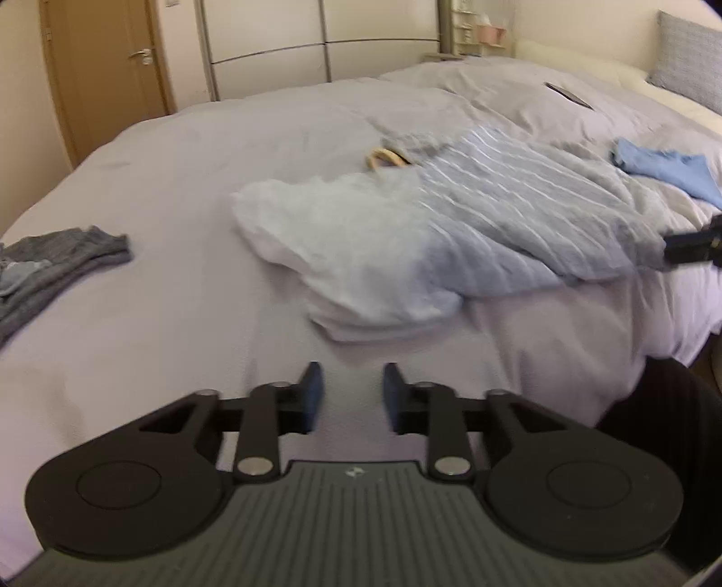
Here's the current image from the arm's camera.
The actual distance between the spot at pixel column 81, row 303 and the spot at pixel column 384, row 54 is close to 2.211 meters.
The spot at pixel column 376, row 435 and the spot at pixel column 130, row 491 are 0.137 meters apart.
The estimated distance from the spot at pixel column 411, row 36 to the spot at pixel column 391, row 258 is 2.304 meters.
